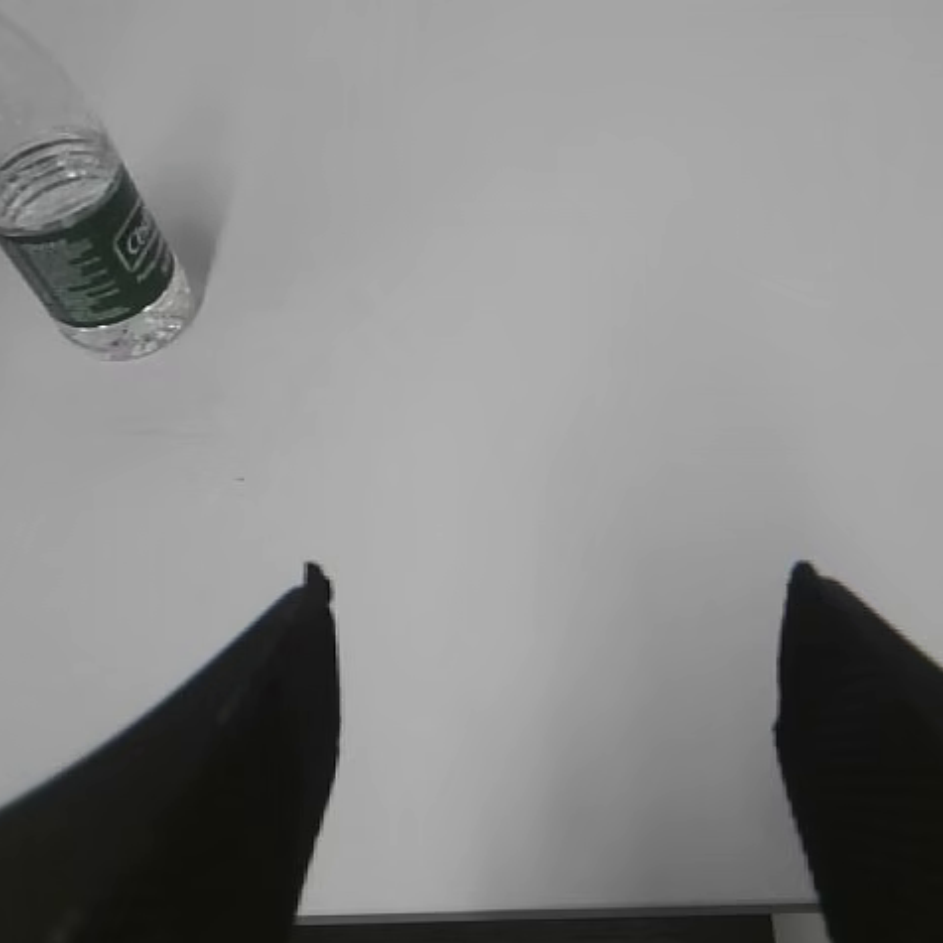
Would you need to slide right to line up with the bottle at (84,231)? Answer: no
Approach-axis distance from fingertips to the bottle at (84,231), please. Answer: 11.8 in
